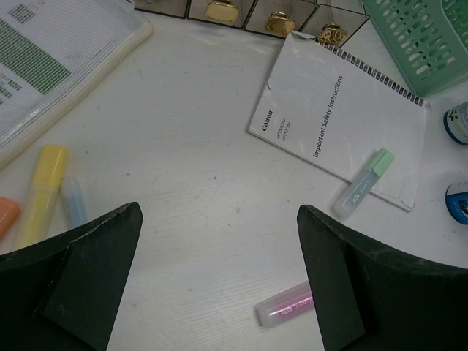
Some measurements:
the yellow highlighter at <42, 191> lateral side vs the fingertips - left
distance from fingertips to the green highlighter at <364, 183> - 28.2 cm
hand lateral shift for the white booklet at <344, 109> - right 16.6 cm
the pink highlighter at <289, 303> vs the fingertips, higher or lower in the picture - lower
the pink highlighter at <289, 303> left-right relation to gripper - right
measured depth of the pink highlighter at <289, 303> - 30.5 cm
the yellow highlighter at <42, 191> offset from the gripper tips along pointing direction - 7.6 cm
